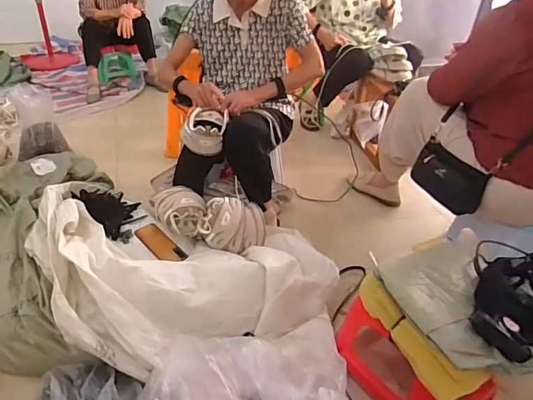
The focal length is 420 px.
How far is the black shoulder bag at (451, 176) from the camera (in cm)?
127.6
